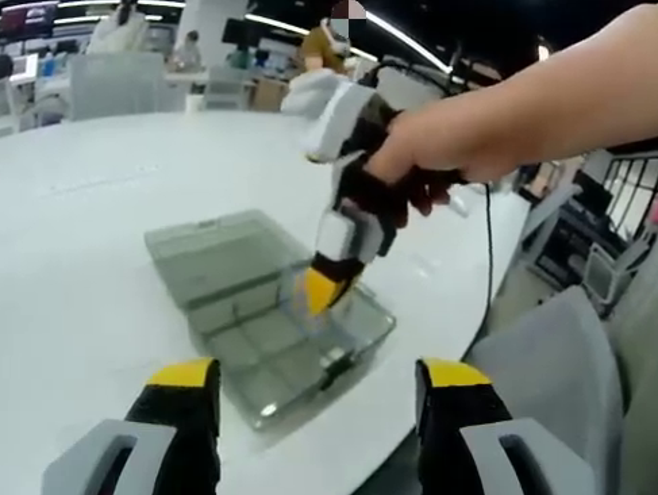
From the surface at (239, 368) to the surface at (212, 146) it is 0.613 meters.
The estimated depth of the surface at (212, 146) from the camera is 0.667 meters.
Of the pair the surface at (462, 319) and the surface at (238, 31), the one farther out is the surface at (238, 31).
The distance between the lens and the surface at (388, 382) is 0.260 meters.
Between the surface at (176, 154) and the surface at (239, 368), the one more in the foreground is the surface at (239, 368).
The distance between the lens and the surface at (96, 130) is 0.606 meters.
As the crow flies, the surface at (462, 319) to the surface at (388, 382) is 0.175 meters.
